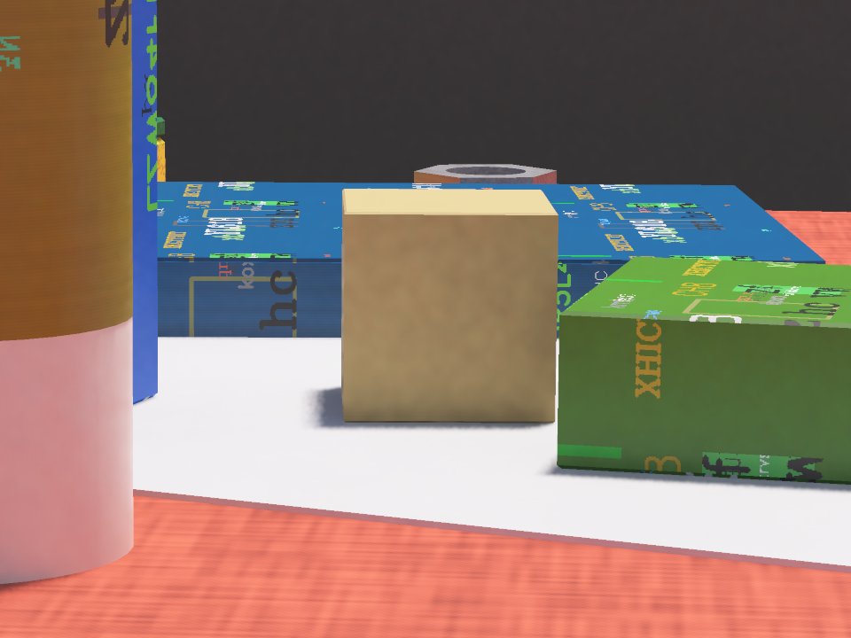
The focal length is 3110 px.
The cube at [448, 306] or point [458, 95], farther from camera?
Point [458, 95]
Point [324, 310] or point [86, 37], farther from camera?
Point [324, 310]
Point [12, 250] or point [265, 198], farther from camera?
Point [265, 198]
Point [560, 226] or point [136, 44], farther from camera?
Point [560, 226]
Find the distance between point [560, 226] and the cube at [448, 306]. Report lengths in cm.
18.2 cm
Based on this photo, what's the distance between point [458, 95] and point [324, 310]? Report lengths in cm.
51.0 cm
